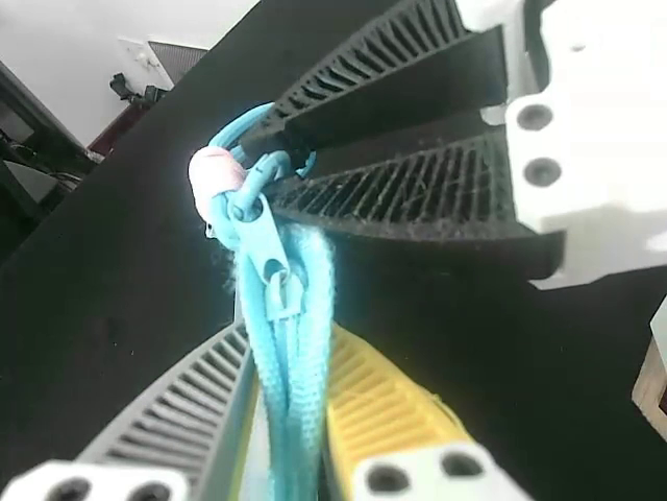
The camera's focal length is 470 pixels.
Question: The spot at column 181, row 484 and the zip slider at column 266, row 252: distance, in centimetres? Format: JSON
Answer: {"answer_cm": 5.9}

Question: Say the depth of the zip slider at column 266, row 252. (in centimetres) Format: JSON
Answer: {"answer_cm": 12.0}

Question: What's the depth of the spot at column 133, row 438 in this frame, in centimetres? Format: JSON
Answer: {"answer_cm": 8.3}

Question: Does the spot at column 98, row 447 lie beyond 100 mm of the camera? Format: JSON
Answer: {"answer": false}

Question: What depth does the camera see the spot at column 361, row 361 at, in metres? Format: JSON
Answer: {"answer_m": 0.107}

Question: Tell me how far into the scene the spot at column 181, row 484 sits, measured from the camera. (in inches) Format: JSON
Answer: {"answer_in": 2.9}

